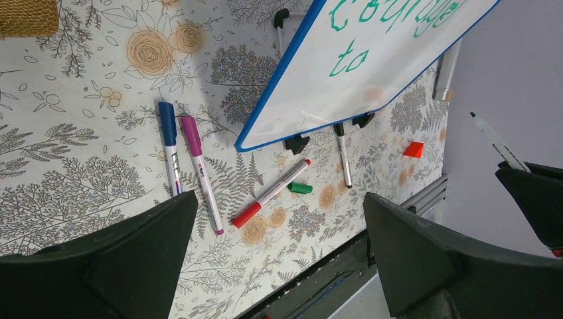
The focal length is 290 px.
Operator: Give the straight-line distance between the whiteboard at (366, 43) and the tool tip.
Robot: 17.5 cm
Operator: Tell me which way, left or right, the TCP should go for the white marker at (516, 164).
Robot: Right
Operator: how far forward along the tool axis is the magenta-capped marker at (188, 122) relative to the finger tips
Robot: 12.9 cm
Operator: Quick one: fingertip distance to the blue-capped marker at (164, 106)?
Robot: 17.0 cm
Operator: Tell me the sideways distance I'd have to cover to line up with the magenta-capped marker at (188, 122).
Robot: Left 9.1 cm
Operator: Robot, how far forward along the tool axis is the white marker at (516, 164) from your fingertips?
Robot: 9.5 cm
